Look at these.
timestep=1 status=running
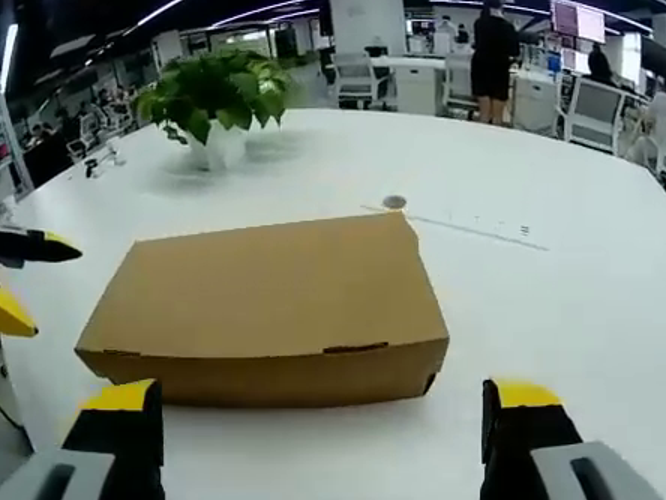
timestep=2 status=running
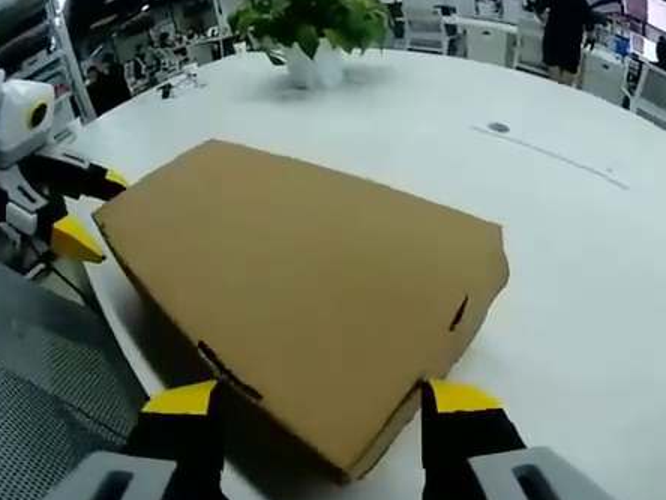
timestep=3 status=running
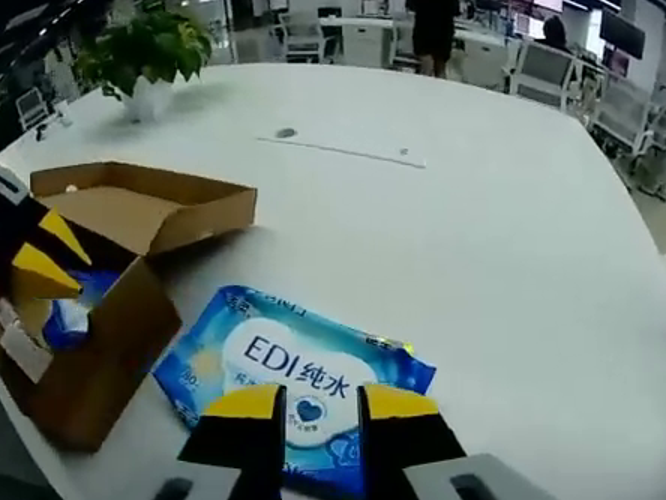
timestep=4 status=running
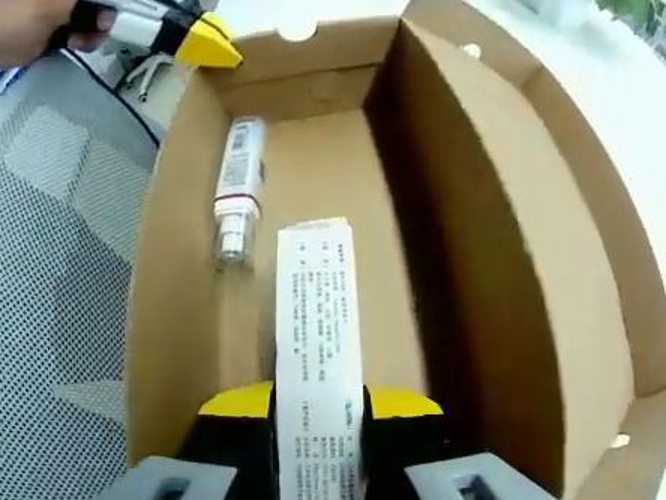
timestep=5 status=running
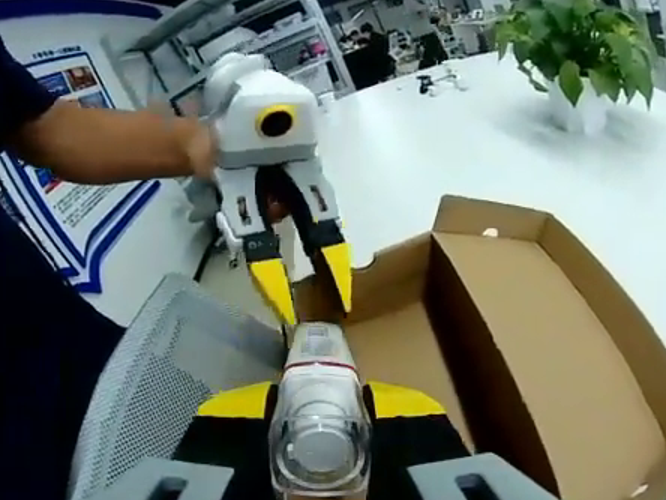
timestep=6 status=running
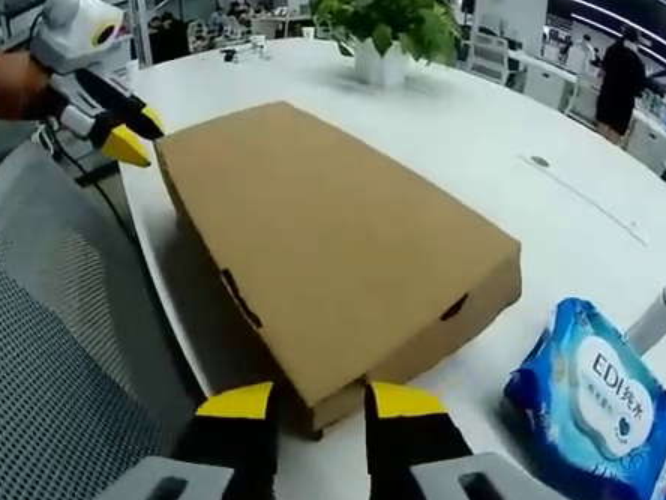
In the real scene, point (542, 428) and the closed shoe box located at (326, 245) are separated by 7.2 in, point to point.
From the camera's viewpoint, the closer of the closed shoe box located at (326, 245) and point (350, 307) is point (350, 307).
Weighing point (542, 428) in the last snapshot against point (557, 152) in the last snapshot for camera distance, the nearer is point (542, 428) in the last snapshot.
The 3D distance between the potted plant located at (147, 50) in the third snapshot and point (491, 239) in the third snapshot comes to 30.9 in.
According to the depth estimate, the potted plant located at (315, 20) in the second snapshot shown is 21.8 in from the camera.
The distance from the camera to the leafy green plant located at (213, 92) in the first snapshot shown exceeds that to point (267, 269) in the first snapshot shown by 12.4 in.
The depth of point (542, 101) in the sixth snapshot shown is 90.6 in.
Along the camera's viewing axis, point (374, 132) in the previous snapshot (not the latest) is 34.8 in out.
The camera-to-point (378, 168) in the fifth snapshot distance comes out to 26.7 in.
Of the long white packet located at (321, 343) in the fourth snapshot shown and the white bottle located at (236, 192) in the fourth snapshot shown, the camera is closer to the long white packet.
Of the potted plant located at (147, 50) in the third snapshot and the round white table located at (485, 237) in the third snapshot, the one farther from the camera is the potted plant.
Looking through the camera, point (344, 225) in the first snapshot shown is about 11.7 in away.
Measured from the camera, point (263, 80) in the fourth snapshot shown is 8.5 in away.
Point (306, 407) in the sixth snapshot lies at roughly 4.3 in from the camera.
